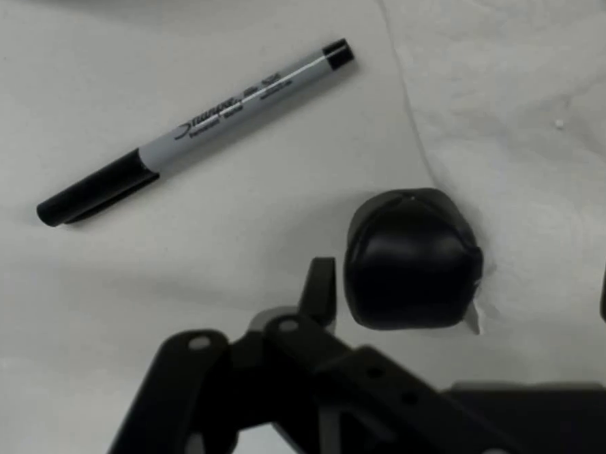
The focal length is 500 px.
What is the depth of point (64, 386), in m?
0.242
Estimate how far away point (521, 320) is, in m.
0.246
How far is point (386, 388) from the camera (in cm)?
8.7
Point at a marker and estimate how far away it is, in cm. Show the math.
Position in the image: (131, 173)
Edges: (44, 221), (350, 49)
Size in pixels = sqrt((350 - 44)^2 + (221 - 49)^2) = 351 px
True size: about 13.9 cm
Depth = focal length * true size / size in pixels = 500 * 13.9 / 351 = 19.8 cm
